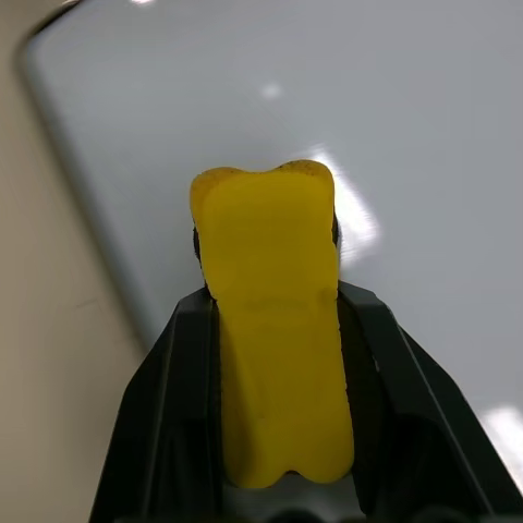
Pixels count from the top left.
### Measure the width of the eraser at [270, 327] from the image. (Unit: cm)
2.3

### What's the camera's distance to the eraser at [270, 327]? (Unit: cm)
8.2

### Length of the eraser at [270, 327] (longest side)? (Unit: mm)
58

